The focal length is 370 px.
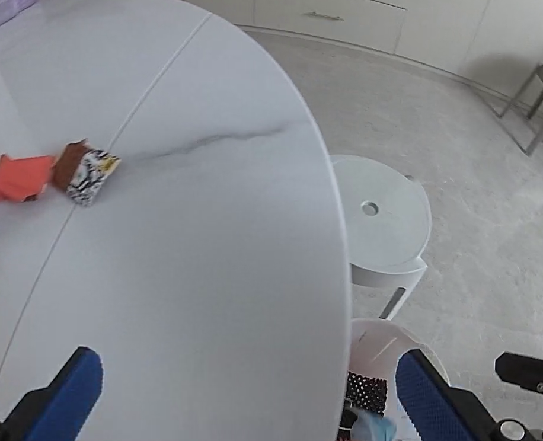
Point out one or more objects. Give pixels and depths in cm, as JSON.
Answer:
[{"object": "counter", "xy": [196, 256], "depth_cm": 27.0}]

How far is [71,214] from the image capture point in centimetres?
28.3

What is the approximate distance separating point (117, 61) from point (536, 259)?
1.558 metres

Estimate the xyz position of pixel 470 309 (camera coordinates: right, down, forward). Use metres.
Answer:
(0.679, 0.283, 1.076)

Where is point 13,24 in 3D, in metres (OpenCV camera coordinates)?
(-0.508, -0.418, 0.524)

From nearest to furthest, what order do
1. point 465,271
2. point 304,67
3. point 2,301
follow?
1. point 2,301
2. point 465,271
3. point 304,67

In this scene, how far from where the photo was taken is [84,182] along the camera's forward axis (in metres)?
0.285

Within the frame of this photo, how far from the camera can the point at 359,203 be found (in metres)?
0.720

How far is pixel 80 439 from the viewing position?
186 mm

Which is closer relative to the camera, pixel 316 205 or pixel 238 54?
pixel 316 205

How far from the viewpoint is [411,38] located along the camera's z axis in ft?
5.614

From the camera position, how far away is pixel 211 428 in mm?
203

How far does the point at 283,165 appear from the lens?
326mm

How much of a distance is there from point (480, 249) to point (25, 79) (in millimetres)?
1421

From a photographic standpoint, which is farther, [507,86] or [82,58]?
[507,86]

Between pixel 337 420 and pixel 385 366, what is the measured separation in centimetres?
37.6

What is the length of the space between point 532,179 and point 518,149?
203 mm

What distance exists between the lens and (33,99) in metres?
0.374
